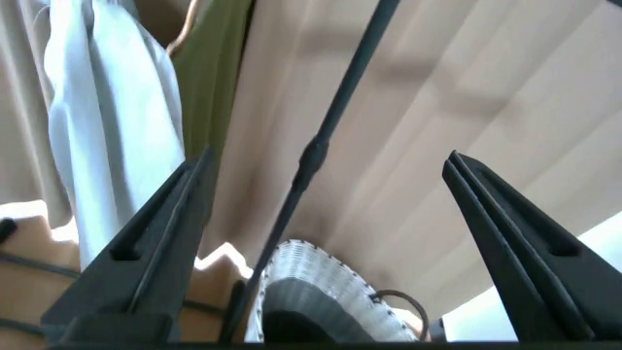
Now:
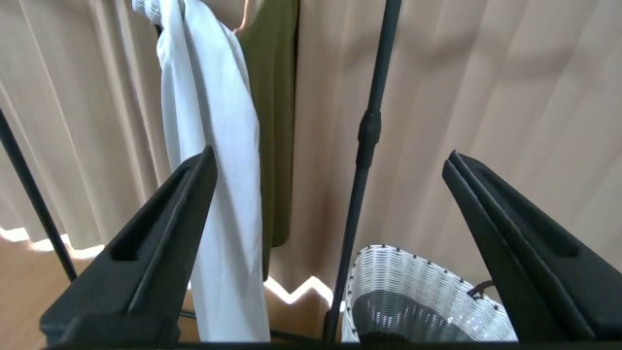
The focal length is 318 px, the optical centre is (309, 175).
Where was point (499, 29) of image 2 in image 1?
[456, 61]
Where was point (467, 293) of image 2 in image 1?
[369, 296]
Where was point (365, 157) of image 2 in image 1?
[304, 180]
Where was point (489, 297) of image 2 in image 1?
[386, 303]
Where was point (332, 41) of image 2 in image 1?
[291, 28]
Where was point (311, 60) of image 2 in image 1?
[263, 41]
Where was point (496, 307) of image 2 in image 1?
[389, 312]
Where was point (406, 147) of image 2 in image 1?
[343, 148]
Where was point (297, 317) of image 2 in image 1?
[207, 284]
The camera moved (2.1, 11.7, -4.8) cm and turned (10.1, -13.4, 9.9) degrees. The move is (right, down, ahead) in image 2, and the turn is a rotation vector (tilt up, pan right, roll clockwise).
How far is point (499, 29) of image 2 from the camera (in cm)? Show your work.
Same point in image 1: (456, 61)
Lens distortion: small
Corrected for the turn = (456, 61) rotated by (-10.1, 13.4, -9.9) degrees = (526, 78)
Parallax in y = 78 - 29 = 49 px
Pixels from centre = 78 - 175 = -97 px
Depth = (focal length * move down - pixels from centre * move ahead) / parallax = (318 * 11.7 - (-97) * (-4.8)) / 49 = (3720.6 - 465.6) / 49 = 3255 / 49 = 66.4 cm
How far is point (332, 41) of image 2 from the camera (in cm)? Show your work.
Same point in image 1: (291, 28)
Lens distortion: small
Corrected for the turn = (291, 28) rotated by (-10.1, 13.4, -9.9) degrees = (345, 90)
Parallax in y = 90 - 41 = 49 px
Pixels from centre = 90 - 175 = -85 px
Depth = (focal length * move down - pixels from centre * move ahead) / parallax = (318 * 11.7 - (-85) * (-4.8)) / 49 = (3720.6 - 408) / 49 = 3312.6 / 49 = 67.6 cm
